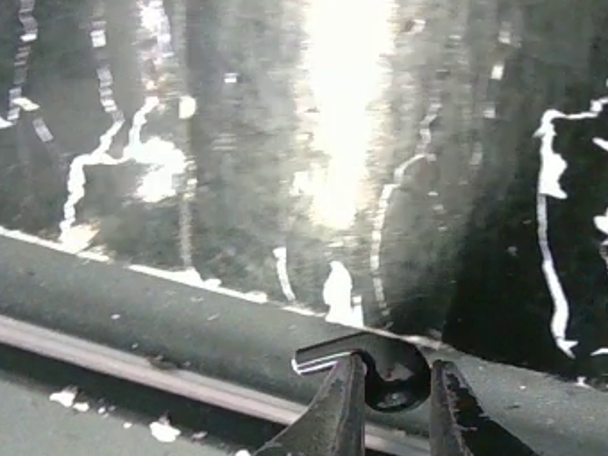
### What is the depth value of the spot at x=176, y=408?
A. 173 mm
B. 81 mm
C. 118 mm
A

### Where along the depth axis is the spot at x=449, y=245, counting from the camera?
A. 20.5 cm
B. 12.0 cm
B

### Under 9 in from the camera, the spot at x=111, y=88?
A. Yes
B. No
A

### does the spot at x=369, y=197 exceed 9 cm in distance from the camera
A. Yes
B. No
A

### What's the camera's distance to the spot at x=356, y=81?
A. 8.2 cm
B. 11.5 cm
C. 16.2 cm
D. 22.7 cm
B

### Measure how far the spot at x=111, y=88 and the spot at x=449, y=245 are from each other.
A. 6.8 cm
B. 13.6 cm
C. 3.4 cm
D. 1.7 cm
A

